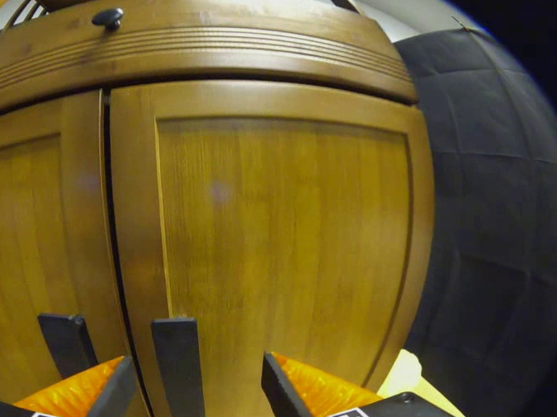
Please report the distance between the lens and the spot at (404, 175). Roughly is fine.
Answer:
In this image, the depth of the spot at (404, 175) is roughly 22 cm.
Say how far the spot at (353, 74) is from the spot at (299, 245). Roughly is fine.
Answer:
The 3D distance between the spot at (353, 74) and the spot at (299, 245) comes to 18 cm.
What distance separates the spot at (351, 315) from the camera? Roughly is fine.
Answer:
The spot at (351, 315) is at a depth of 23 cm.
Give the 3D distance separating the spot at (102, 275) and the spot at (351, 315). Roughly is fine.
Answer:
In the real scene, the spot at (102, 275) and the spot at (351, 315) are separated by 22 cm, point to point.
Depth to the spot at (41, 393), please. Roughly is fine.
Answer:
In this image, the depth of the spot at (41, 393) is roughly 5 cm.
